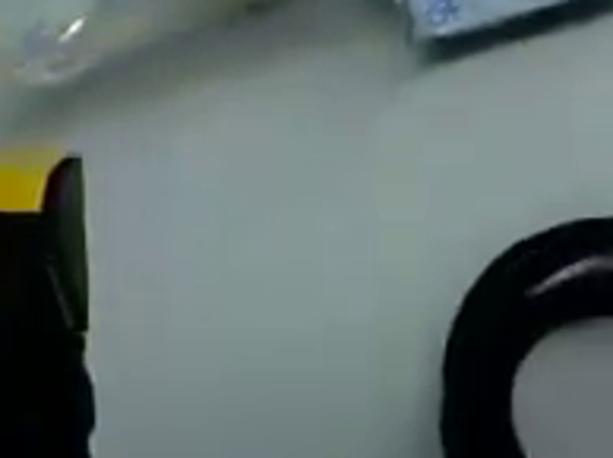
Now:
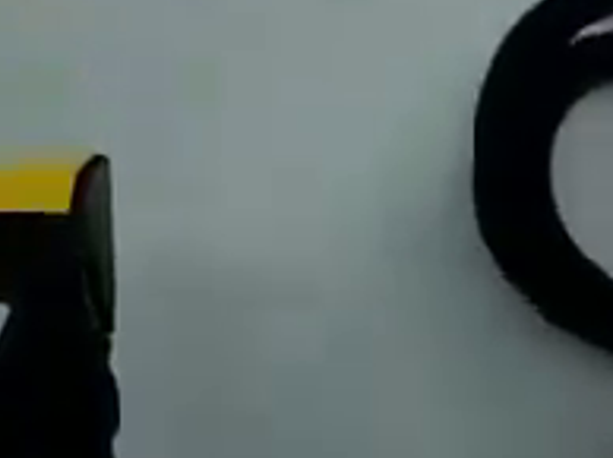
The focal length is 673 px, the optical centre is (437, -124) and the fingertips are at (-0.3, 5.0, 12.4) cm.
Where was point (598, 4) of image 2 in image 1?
[558, 253]
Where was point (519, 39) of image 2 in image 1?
[484, 289]
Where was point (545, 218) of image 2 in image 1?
[506, 451]
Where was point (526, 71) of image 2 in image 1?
[487, 324]
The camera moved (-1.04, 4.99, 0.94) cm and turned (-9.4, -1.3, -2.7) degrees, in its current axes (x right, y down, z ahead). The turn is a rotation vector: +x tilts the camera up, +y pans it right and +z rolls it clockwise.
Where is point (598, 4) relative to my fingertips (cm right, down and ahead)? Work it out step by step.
Same point in image 1: (558, 253)
Lens distortion: too large to triangulate
Estimated depth ≈ 18.2 cm
Right of the camera ≈ 4.5 cm
Down from the camera ≈ 3.6 cm
Offset = (right, down, depth) - fingertips = (4.5, 3.6, 18.2) - (-0.3, 5.0, 12.4) = (4.8, -1.4, 5.8) cm
Would closing now pinch that exact spot? no
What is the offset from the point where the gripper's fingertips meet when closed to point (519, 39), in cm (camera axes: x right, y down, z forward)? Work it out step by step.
Same point in image 1: (484, 289)
Lens distortion: too large to triangulate
Estimated depth ≈ 17.4 cm
Right of the camera = (x - centre x) × depth / focal length = (519 - 437) × 17.4 / 673 = 2.1 cm
Down from the camera = (y - centre y) × depth / focal length = (39 - (-124)) × 17.4 / 673 = 4.2 cm
Offset = (right, down, depth) - fingertips = (2.1, 4.2, 17.4) - (-0.3, 5.0, 12.4) = (2.4, -0.8, 5.0) cm
Would closing now pinch that exact spot? no
